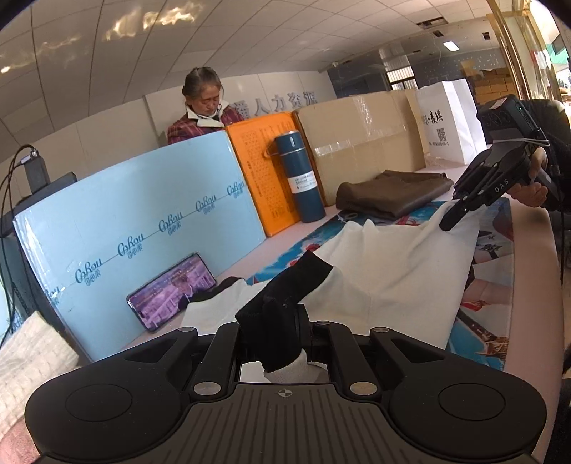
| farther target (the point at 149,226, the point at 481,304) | The point at 149,226 |
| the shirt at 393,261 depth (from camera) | 0.329 metres |
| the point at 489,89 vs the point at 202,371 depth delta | 2.985 metres |
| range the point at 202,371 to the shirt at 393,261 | 0.310 metres |
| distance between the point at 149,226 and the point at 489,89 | 5.378 metres |
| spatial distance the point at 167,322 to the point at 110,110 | 4.213 metres |
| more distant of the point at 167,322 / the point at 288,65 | The point at 288,65 |
